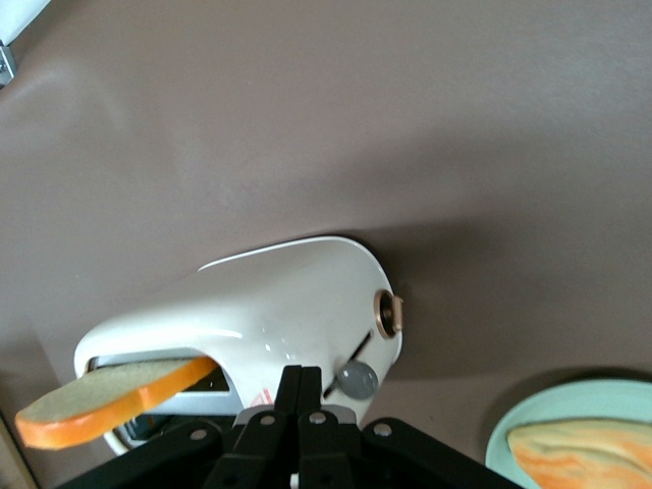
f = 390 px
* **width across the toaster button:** 2.4 cm
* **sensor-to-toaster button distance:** 21.9 cm
